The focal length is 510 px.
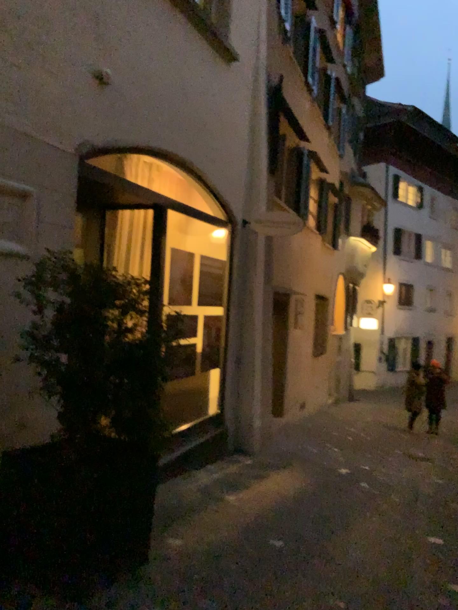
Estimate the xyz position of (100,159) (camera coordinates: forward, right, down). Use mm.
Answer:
(3465, -871, -945)

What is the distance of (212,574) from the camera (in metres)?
2.78

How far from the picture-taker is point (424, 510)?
4.57 m

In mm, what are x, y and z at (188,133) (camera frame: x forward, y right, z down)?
(4551, -354, -1476)

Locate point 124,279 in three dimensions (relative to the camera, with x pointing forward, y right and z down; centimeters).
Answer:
(278, -57, -11)

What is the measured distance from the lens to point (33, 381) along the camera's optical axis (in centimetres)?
294

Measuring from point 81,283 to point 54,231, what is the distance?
748 millimetres

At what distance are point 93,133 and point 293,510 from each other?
125 inches

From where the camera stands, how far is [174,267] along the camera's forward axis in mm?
4727

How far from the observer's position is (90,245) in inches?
174

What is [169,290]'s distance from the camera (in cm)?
468

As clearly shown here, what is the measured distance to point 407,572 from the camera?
3.18 metres

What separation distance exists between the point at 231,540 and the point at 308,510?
106cm

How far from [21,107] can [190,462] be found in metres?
3.50

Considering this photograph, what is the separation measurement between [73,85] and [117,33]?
67 centimetres

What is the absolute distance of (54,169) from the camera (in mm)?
3023

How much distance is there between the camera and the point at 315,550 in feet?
10.8
